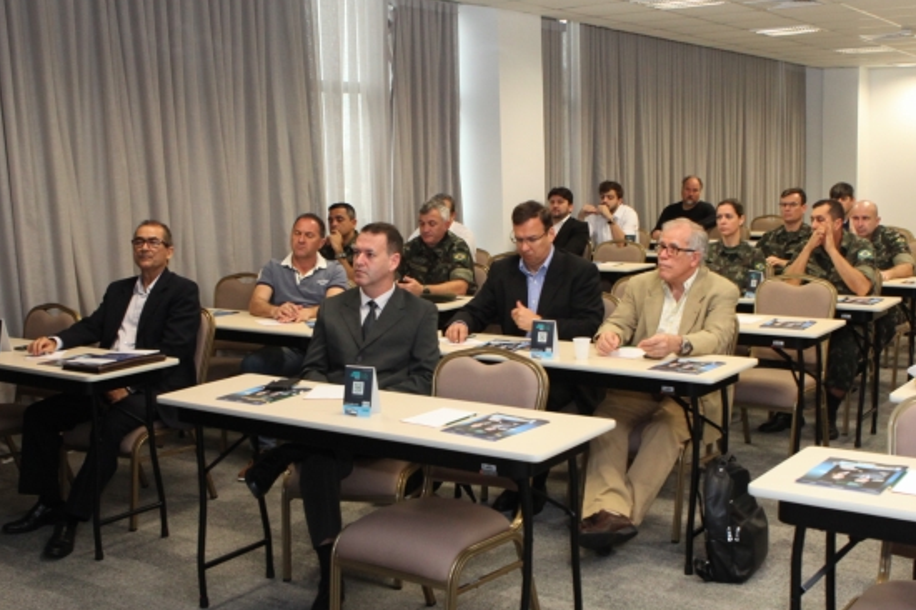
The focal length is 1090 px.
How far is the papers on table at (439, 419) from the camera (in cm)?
330.3
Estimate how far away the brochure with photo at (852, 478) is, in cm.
254.5
